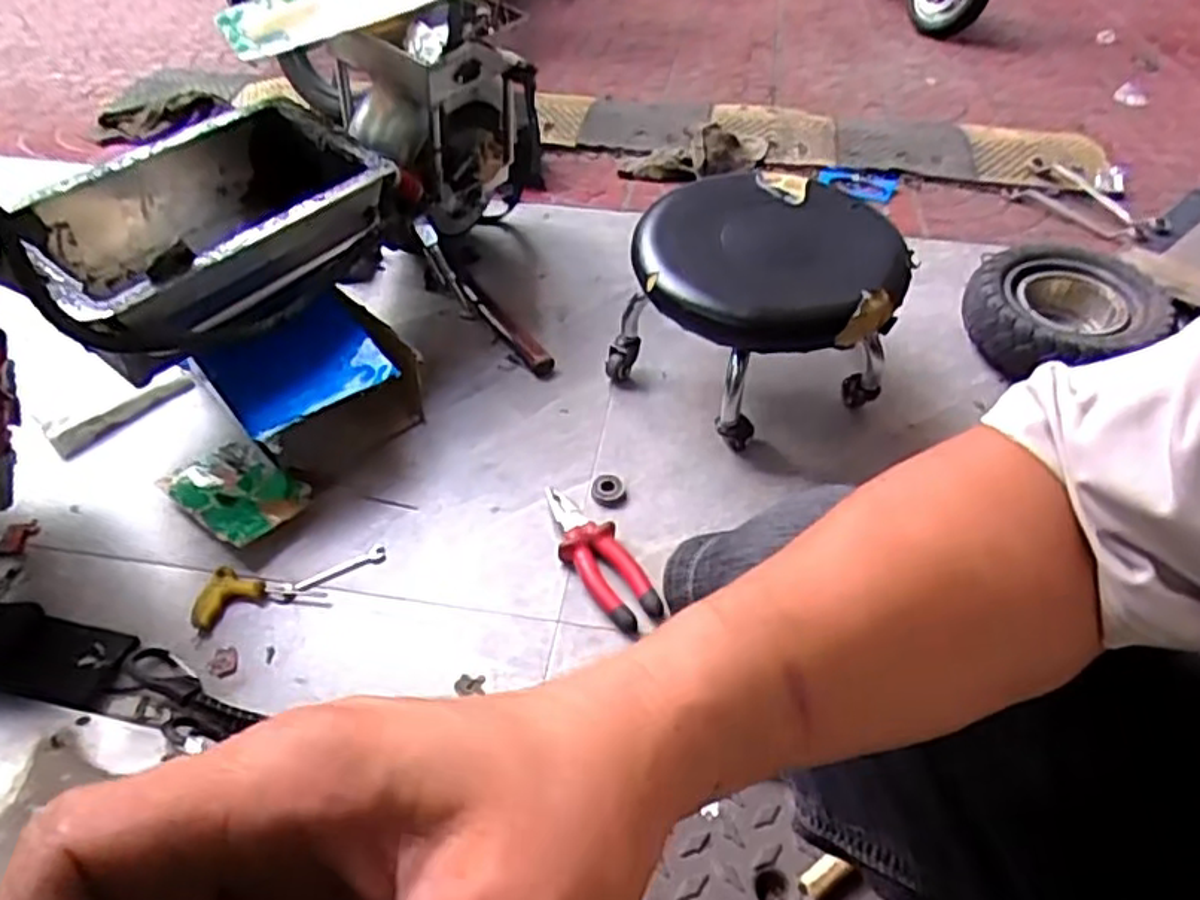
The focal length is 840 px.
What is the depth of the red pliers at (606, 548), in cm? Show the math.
Edge pixels: (546, 490), (638, 631)
Real size across the line of sight ≈ 18.2 cm
Size in pixels = sqrt((638 - 546)^2 + (631 - 490)^2) = 168 px
Depth = focal length * real size / size in pixels = 840 * 18.2 / 168 = 91.0 cm
